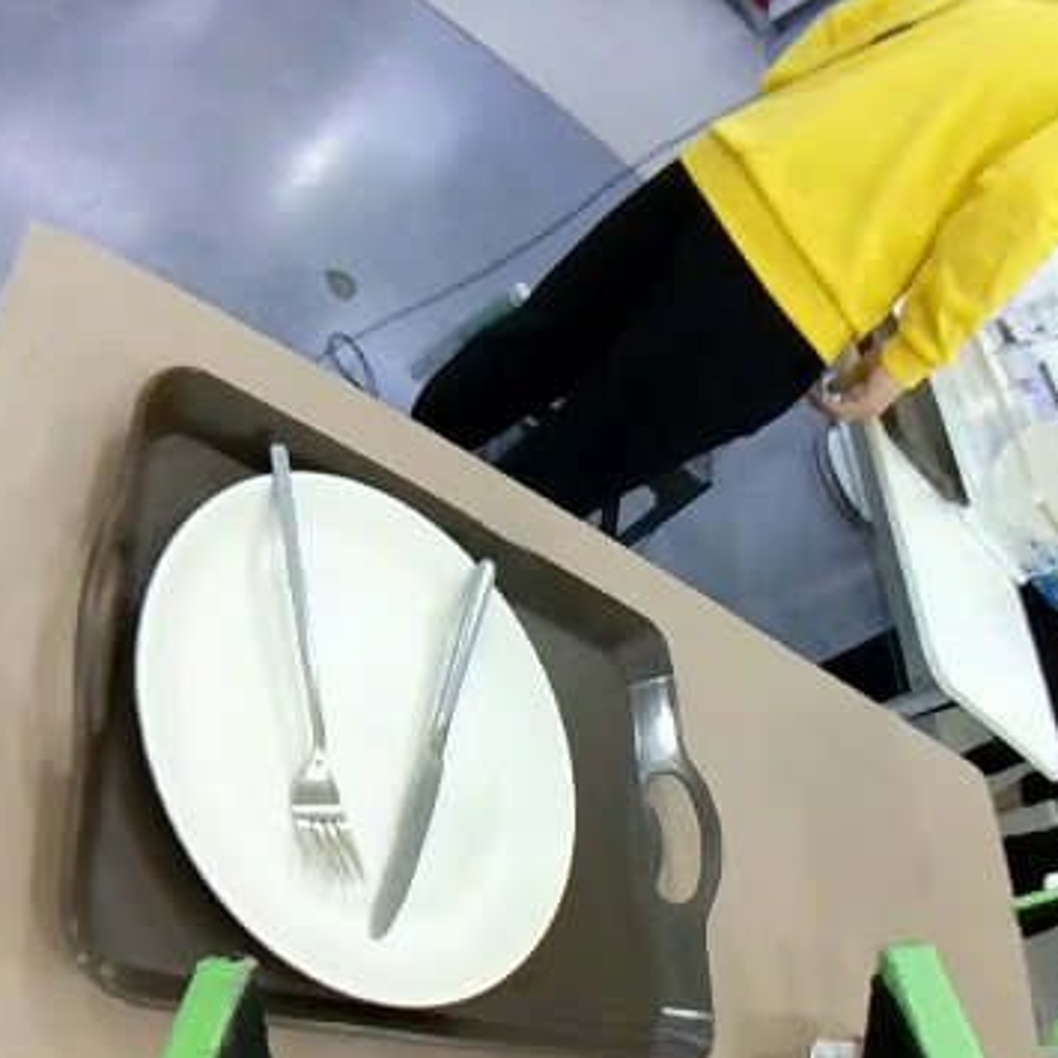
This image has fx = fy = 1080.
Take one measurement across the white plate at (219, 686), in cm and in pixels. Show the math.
Real span ≈ 25.3 cm
Opposite edges: (220, 493), (489, 985)
Span in the image = √((489 − 220)² + (985 − 493)²) = 561 px
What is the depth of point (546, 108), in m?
2.911
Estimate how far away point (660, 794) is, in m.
0.688
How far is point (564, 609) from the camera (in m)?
0.653
